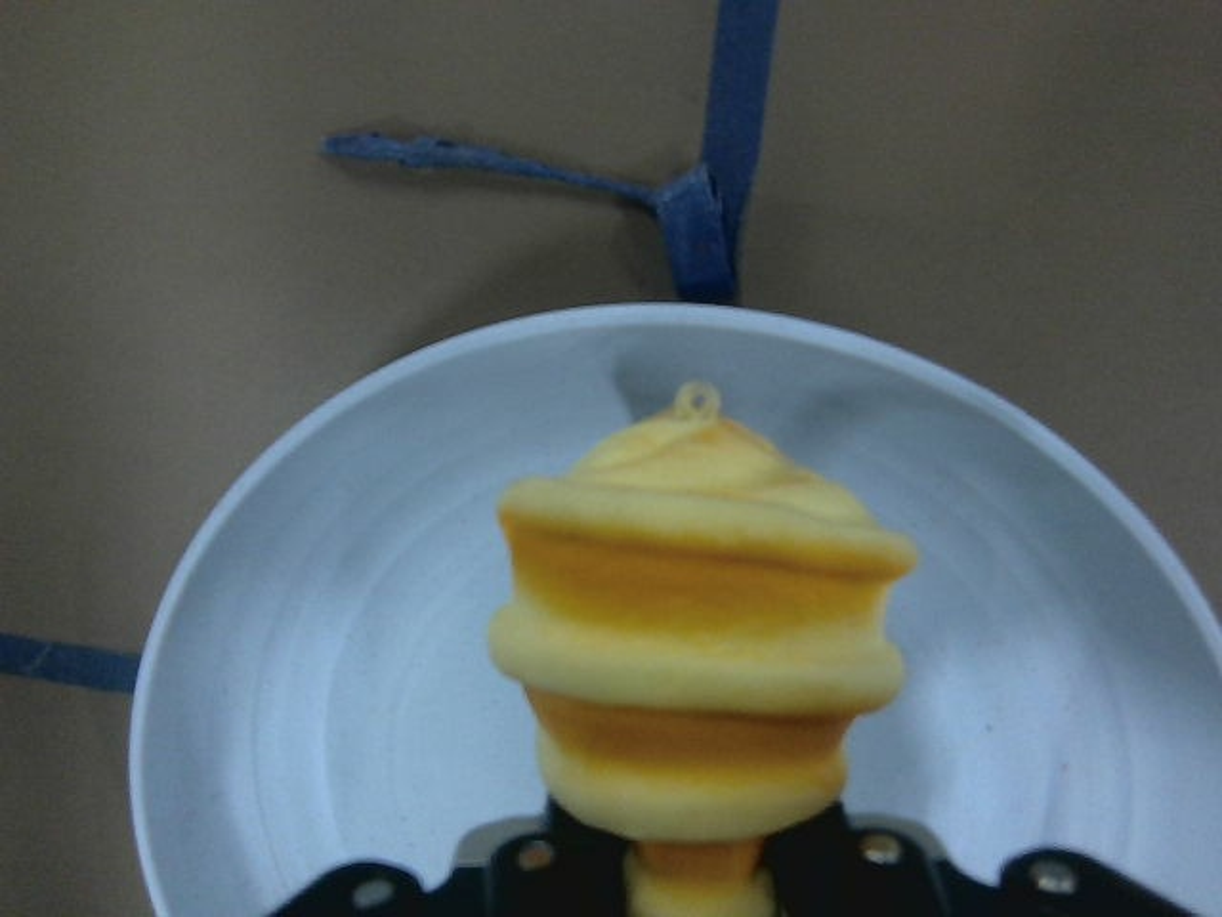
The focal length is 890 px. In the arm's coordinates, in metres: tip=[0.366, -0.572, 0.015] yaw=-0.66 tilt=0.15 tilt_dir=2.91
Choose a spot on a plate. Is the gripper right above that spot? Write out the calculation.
Plate: at (325, 721)
Spot straight below the gripper: (687, 725)
Gap right in the image ≈ -0.075 m
Gap up in the image ≈ 0.000 m
Image right, in the arm's axes = (cos(yaw), sin(yaw)) = (cos(-0.66), sin(-0.66)) = (0.790, -0.613)
Image up, in the arm's axes = (-sin(yaw), cos(yaw)) = (0.613, 0.790)
Move = gap right * image right + gap up * image up = -0.075 * (0.790, -0.613) + 0.000 * (0.613, 0.790) = (-0.059, 0.046) m
Goal = tip + move = (0.366, -0.572) + (-0.059, 0.046) = (0.307, -0.526) m
Distance to move = sqrt((-0.059)^2 + 0.046^2) = 0.075 m
Lined up (within 0.02 m)? 0.075 >= 0.02, so no
